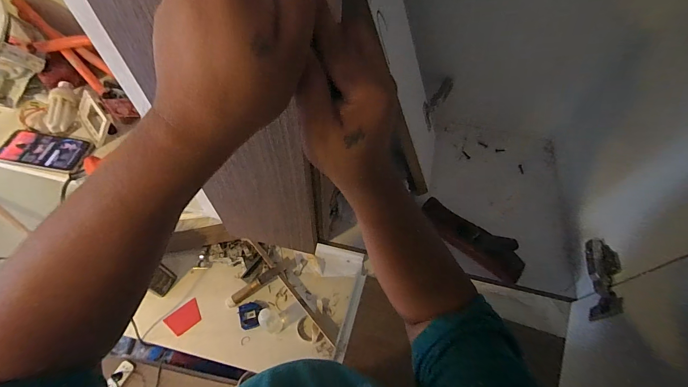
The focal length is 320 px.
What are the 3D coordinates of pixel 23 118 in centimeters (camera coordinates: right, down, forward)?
(-66.6, -15.7, 65.6)

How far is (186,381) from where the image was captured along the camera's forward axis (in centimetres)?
135.8

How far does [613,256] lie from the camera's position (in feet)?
1.495

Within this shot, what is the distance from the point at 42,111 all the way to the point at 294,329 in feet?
2.811

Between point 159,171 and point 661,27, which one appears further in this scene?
point 661,27

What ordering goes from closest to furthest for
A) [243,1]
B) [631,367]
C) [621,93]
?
[243,1] → [631,367] → [621,93]

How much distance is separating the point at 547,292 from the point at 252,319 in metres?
0.841

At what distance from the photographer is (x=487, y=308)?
13.68 inches

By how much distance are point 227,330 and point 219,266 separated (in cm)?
21.9

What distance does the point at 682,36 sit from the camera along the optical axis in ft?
1.148

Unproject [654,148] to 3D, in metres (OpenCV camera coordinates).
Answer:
(0.385, -0.056, 0.391)

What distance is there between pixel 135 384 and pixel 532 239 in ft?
5.005

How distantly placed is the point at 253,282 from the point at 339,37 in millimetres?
1010

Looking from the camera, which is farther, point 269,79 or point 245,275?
point 245,275

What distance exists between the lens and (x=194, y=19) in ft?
0.509

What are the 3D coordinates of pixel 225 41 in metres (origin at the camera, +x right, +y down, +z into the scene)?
(-0.058, -0.075, 0.156)

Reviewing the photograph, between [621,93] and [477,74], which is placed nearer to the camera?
[621,93]

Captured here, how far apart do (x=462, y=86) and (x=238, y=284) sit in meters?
0.919

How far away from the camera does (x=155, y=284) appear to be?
104.7 cm

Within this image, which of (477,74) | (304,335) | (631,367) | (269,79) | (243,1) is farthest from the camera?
(304,335)

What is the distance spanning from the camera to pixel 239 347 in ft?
3.333

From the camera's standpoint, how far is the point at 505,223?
601 mm

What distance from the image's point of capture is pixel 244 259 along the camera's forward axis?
113.3 cm
